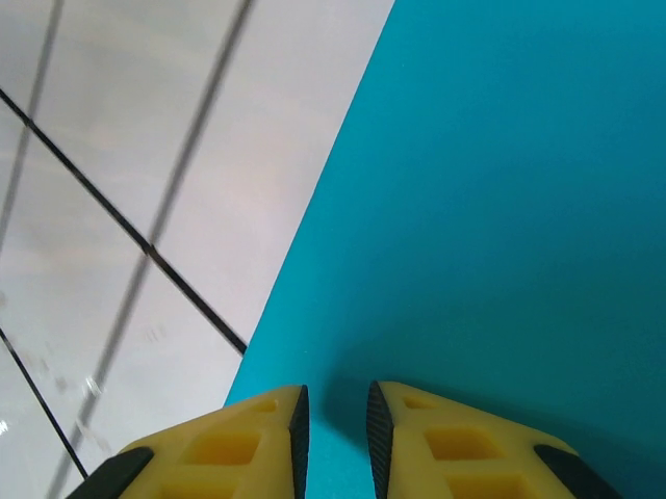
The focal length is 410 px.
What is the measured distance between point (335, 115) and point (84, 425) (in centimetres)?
15.6

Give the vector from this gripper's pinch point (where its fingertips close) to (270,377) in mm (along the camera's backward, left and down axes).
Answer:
(-15, 19, -2)

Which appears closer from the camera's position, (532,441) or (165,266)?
(532,441)

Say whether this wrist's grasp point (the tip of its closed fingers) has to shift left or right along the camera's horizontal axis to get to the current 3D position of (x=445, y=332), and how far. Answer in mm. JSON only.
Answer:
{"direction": "right", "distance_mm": 20}

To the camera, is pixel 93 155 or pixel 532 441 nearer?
pixel 532 441

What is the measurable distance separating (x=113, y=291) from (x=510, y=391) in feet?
0.440

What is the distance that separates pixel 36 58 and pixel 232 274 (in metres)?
0.142

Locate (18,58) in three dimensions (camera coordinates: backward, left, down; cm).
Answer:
(-18.0, 13.9, -8.6)

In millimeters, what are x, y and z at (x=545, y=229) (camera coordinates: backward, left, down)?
(-71, -37, -4)

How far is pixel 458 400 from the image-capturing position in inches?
3.18

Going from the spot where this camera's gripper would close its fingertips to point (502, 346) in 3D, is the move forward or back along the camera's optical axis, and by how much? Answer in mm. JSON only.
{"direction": "back", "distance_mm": 17}

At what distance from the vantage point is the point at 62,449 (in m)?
0.171

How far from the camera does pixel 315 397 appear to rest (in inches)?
3.93

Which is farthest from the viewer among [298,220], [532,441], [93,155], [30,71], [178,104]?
[30,71]

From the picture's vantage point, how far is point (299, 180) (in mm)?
104

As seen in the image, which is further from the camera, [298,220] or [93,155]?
[93,155]

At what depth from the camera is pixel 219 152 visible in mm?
118

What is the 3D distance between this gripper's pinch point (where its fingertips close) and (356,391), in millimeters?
5

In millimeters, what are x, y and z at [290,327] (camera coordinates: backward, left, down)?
(-103, 10, 19)

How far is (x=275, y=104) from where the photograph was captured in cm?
10.7

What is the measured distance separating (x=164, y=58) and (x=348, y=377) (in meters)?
0.112

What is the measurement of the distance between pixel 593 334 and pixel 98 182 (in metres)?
0.160

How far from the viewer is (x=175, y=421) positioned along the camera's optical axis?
13.3 cm

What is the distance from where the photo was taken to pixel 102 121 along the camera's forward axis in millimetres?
149

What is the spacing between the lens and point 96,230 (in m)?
0.153

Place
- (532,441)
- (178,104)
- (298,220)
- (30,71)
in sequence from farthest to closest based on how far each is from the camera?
(30,71) > (178,104) > (298,220) > (532,441)
